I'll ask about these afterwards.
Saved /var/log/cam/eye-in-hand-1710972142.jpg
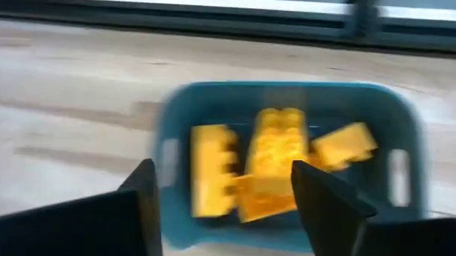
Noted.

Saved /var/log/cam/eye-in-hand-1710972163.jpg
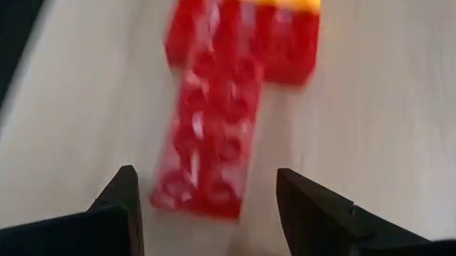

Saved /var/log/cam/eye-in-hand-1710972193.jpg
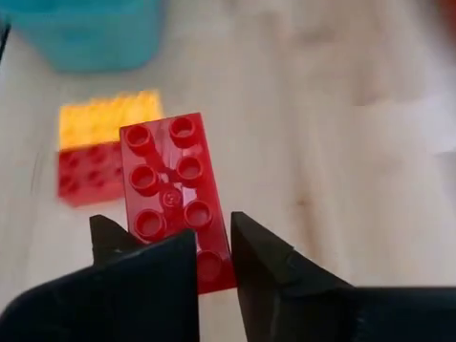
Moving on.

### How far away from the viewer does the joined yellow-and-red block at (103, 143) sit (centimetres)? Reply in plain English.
From the viewpoint of this photo, the joined yellow-and-red block at (103, 143) is 18.2 cm away.

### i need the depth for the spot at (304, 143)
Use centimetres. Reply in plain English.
The spot at (304, 143) appears at a camera distance of 21.3 cm.

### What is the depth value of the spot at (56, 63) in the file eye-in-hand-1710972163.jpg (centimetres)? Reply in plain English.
Along the camera's viewing axis, the spot at (56, 63) in the file eye-in-hand-1710972163.jpg is 13.7 cm out.

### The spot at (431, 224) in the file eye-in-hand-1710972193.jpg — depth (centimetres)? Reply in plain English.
The range from the camera to the spot at (431, 224) in the file eye-in-hand-1710972193.jpg is 19.5 cm.

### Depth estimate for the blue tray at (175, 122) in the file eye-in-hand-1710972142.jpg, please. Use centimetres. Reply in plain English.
The camera is separated from the blue tray at (175, 122) in the file eye-in-hand-1710972142.jpg by 16.8 cm.

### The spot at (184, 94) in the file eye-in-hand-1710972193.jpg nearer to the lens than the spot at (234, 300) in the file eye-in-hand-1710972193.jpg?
no

